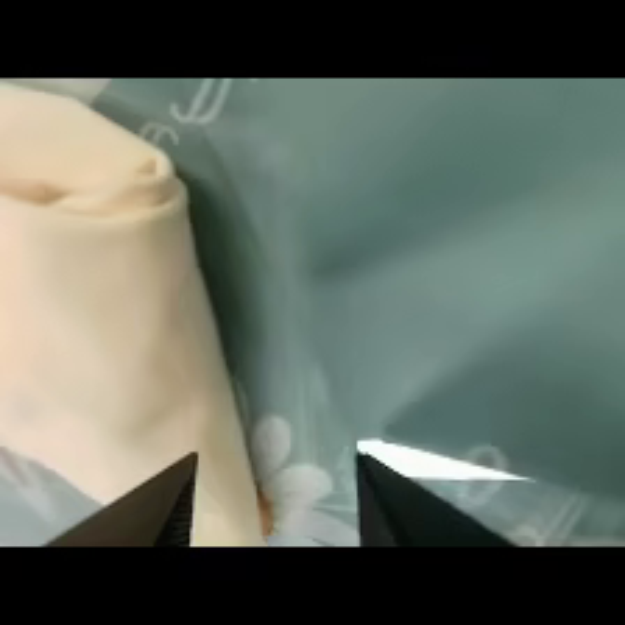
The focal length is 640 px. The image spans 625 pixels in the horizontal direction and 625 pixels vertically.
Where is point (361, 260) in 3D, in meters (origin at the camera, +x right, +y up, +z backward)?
(0.022, 0.021, -0.159)

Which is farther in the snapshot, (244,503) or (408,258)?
(244,503)

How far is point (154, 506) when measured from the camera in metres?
0.151

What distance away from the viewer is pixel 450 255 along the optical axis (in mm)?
140

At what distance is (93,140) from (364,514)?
13.0 centimetres

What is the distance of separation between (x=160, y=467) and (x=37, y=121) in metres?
0.110

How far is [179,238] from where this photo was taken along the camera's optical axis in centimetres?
18.0

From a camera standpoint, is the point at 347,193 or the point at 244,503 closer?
the point at 347,193

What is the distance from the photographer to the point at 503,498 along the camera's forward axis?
0.166 metres

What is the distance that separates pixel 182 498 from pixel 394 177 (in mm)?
97

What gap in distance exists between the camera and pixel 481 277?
13.8 cm

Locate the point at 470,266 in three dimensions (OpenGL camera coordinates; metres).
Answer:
(0.043, 0.017, -0.138)

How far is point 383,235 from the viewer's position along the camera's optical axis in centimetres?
15.0

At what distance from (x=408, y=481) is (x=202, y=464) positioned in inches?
2.59

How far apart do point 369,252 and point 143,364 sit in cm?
7.4

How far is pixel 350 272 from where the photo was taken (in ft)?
0.536

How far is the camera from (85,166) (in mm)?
177

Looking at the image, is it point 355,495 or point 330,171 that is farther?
point 355,495

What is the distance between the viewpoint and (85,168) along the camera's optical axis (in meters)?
0.177

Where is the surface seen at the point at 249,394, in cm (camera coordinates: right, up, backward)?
(-0.7, -1.6, -21.8)

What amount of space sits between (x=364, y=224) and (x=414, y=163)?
0.070 ft
